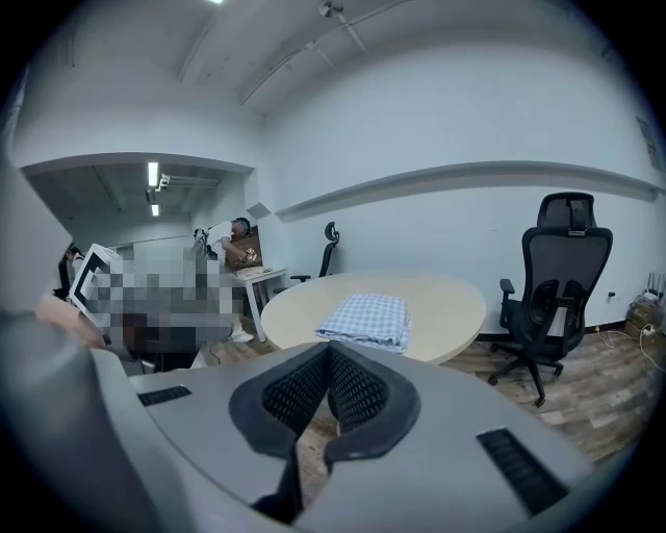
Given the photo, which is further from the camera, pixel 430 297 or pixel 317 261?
pixel 317 261

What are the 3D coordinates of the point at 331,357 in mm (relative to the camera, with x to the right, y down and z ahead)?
(1, 63, 97)

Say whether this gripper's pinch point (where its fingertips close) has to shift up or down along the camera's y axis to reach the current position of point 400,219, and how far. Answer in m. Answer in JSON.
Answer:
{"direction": "up", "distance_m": 0.446}

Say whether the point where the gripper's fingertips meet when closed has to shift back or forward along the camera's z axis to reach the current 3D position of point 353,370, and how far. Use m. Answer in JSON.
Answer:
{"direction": "back", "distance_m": 0.028}

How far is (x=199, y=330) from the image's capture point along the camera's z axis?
133 mm

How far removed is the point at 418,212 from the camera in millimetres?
1213

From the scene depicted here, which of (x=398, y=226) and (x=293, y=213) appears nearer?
(x=398, y=226)

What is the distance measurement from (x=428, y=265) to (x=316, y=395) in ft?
4.702

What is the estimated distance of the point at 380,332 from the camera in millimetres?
354

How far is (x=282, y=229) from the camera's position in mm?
2129

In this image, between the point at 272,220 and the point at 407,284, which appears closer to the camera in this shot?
the point at 407,284

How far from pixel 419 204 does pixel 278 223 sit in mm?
1723

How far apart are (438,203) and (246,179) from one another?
2433 mm

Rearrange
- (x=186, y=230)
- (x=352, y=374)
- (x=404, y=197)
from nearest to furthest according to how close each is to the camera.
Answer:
(x=352, y=374) < (x=404, y=197) < (x=186, y=230)

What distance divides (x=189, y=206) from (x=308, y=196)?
229.03 inches

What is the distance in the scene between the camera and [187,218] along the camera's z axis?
4.824 metres

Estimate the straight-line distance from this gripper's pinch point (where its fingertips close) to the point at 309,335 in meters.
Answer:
0.361

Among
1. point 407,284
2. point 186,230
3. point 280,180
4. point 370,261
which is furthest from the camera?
point 186,230

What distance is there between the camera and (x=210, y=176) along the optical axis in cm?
314.4

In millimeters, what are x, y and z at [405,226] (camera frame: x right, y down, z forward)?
(666, -325, 1299)

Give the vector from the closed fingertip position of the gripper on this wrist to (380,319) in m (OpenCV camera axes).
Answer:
(0.142, 0.097, 0.293)

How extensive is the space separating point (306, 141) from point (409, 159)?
1.189m

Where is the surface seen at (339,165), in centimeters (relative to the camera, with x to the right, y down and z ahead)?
(9.8, -96.2, 140.1)

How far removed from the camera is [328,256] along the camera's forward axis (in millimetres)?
1325

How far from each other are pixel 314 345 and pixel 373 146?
62.90 inches

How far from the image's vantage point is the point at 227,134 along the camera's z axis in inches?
58.91

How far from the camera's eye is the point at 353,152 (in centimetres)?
130.4
